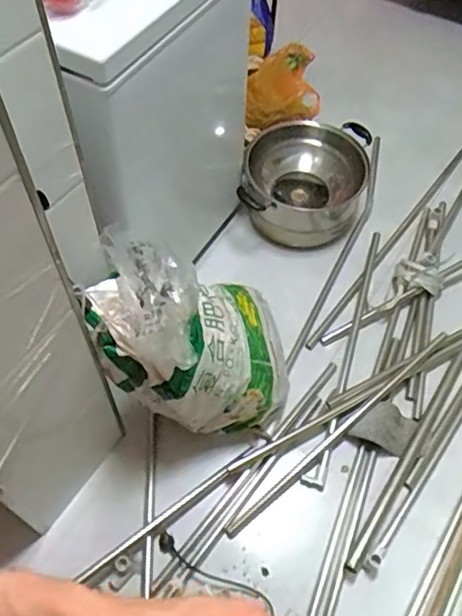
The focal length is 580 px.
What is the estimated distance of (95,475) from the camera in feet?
4.473

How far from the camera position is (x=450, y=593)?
127.2cm

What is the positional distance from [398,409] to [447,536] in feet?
0.990

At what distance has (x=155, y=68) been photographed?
106.6 centimetres

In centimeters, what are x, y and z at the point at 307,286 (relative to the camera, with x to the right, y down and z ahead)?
(22.9, -6.6, 172.6)

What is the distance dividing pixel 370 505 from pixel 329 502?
0.093m

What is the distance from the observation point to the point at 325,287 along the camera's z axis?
67.78 inches

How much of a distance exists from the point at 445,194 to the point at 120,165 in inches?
42.24

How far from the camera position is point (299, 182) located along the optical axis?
1827 millimetres

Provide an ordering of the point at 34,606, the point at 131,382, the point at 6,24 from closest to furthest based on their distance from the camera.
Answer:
1. the point at 34,606
2. the point at 6,24
3. the point at 131,382

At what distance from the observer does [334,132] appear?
1.722 metres

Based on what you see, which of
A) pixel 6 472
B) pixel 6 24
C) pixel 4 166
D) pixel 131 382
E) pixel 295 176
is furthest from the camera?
pixel 295 176

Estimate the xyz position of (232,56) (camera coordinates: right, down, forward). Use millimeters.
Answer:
(4, -676, 1522)

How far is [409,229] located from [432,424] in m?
0.666

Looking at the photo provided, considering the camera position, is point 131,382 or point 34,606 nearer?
point 34,606

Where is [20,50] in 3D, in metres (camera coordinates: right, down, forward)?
(-0.301, -0.367, 0.802)

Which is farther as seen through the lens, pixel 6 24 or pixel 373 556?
pixel 373 556

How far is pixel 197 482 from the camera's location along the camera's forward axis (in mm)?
1375

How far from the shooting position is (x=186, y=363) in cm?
111.0

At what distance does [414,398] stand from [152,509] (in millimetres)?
709

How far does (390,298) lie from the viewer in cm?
165.1

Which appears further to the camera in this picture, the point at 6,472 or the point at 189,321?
the point at 6,472

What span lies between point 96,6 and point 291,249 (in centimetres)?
98.5
